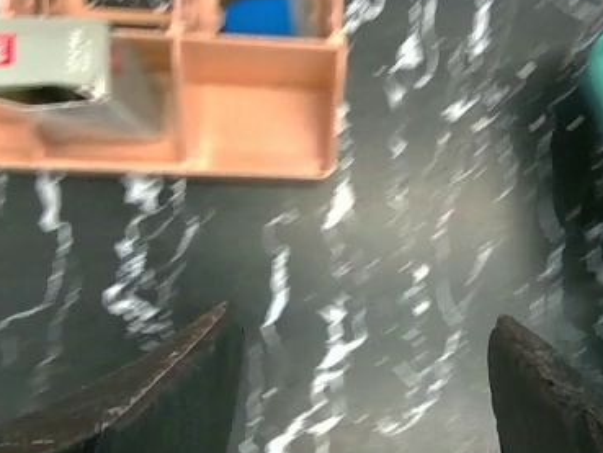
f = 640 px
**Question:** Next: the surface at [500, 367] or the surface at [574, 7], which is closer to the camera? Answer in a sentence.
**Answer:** In the comparison between the surface at [500, 367] and the surface at [574, 7], the closer to the camera is the surface at [500, 367].

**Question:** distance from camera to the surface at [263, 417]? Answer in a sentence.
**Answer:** Relative to the camera, the surface at [263, 417] sits at a depth of 0.409 meters.

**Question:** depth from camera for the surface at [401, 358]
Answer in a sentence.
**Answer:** The depth at the surface at [401, 358] is 0.412 meters.

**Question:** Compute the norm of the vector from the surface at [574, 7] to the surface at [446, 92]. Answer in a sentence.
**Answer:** The Euclidean distance from the surface at [574, 7] to the surface at [446, 92] measures 0.108 meters.

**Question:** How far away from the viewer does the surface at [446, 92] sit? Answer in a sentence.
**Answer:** The estimated depth of the surface at [446, 92] from the camera is 0.417 meters.

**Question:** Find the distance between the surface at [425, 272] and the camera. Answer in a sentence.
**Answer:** The camera is separated from the surface at [425, 272] by 0.414 meters.

